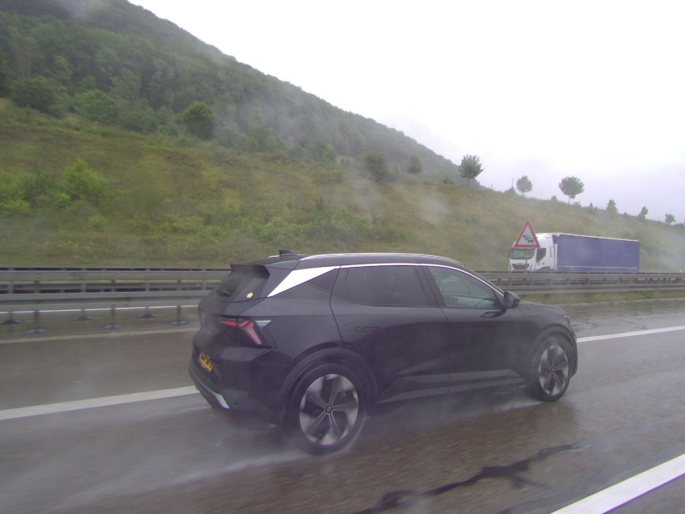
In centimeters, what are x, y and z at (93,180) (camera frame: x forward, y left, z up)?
(3488, 2009, 589)

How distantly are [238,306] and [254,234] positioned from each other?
34.5 m

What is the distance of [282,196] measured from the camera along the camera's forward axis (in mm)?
48467

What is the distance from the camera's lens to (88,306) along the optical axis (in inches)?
101

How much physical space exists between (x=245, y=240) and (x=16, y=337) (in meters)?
27.4

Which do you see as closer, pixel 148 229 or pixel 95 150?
pixel 148 229

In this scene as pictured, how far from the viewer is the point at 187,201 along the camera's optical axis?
40700mm

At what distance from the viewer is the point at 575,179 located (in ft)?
48.2

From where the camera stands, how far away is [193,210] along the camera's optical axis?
38887mm

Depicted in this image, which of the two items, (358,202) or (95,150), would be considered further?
(358,202)

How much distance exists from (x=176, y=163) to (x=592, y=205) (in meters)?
44.4

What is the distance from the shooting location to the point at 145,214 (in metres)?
33.3

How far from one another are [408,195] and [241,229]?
1309 inches

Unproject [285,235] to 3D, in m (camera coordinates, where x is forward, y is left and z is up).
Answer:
(37.71, 5.00, 1.82)

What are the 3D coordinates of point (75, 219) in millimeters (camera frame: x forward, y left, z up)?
(30882, 19115, 2580)

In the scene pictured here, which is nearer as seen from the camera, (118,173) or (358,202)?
(118,173)

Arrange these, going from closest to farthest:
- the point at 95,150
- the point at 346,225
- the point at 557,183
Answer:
the point at 557,183
the point at 346,225
the point at 95,150

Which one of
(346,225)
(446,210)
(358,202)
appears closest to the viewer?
(346,225)

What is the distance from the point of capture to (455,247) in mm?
47312

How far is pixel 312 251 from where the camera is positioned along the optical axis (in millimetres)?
37373

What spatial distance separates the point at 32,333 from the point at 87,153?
4134cm

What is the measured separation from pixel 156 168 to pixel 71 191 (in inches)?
486

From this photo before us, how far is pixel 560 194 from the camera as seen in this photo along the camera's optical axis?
15.0m
